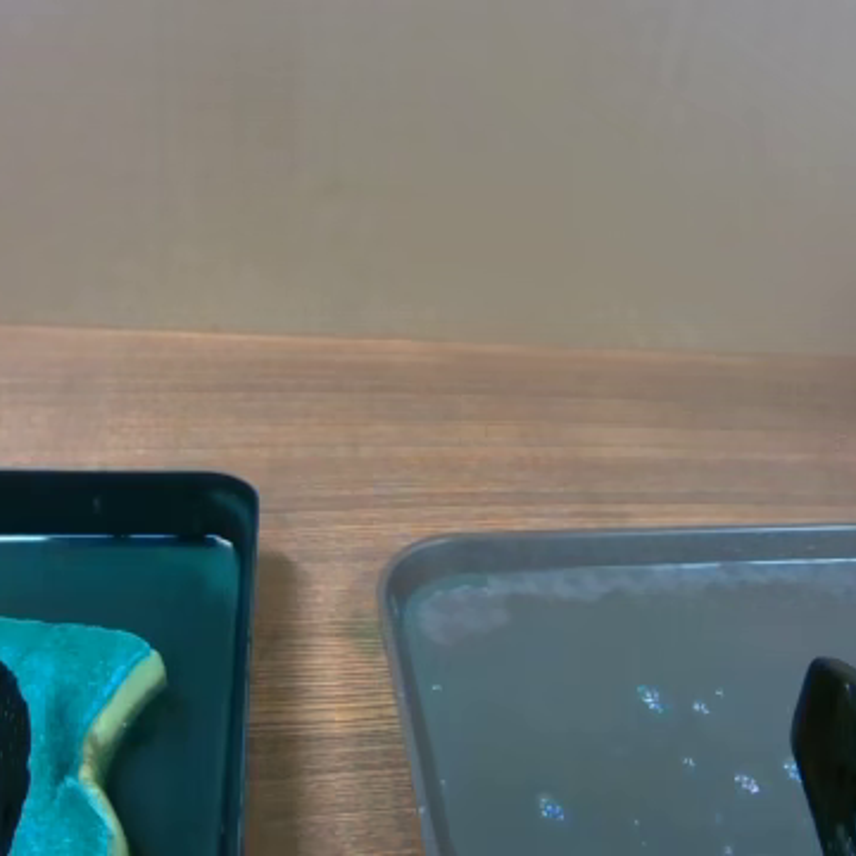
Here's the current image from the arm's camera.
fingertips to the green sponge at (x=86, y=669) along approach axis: 134 mm.
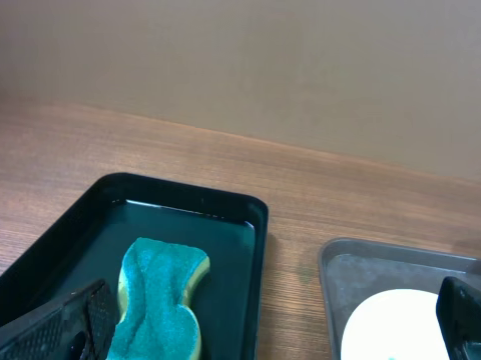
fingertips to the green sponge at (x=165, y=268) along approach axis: 140 mm.
